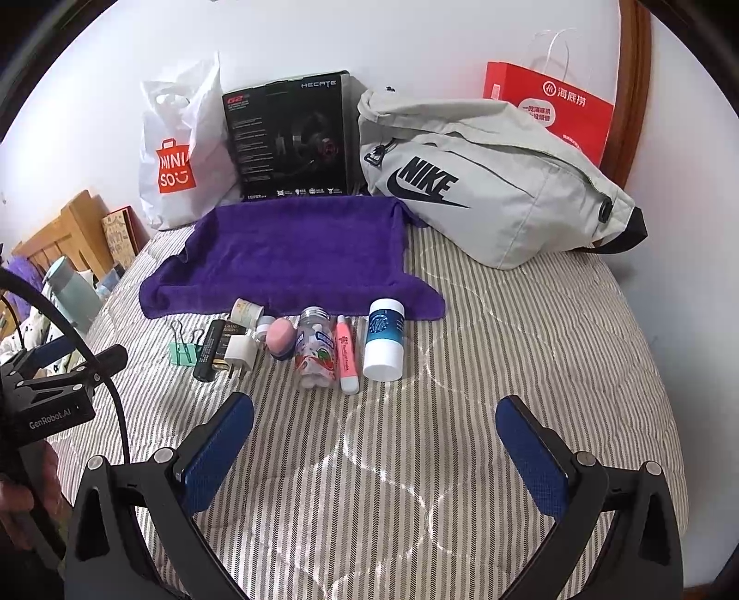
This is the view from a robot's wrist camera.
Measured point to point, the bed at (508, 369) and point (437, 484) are fourteen centimetres apart.
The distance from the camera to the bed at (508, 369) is twenty-six centimetres.
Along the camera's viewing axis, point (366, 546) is sixteen centimetres out.
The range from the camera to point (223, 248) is forty centimetres.
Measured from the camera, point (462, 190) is thirty-two centimetres away.
